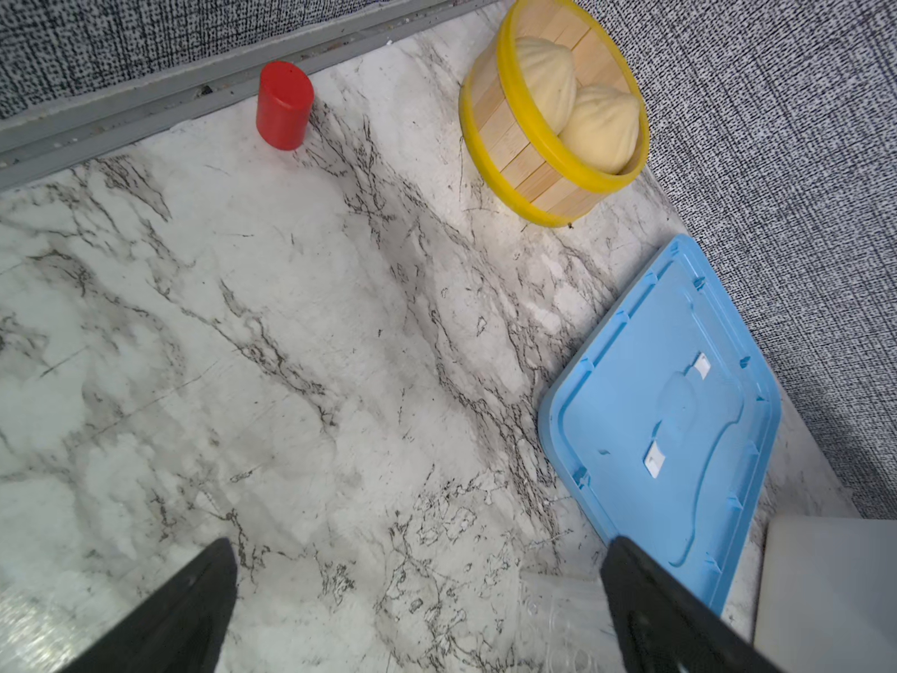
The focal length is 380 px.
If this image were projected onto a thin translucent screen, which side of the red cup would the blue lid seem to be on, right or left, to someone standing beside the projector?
right
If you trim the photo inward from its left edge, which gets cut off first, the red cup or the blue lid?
the red cup
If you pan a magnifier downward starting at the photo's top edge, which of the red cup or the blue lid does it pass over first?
the red cup
